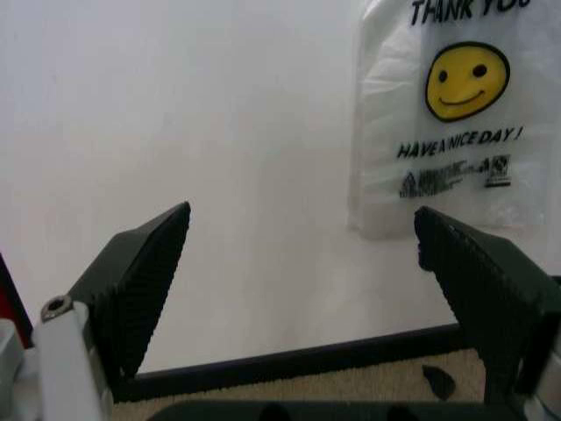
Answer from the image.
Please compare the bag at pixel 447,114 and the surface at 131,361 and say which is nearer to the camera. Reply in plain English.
Measured from the camera, the closer of the bag at pixel 447,114 and the surface at 131,361 is the surface at 131,361.
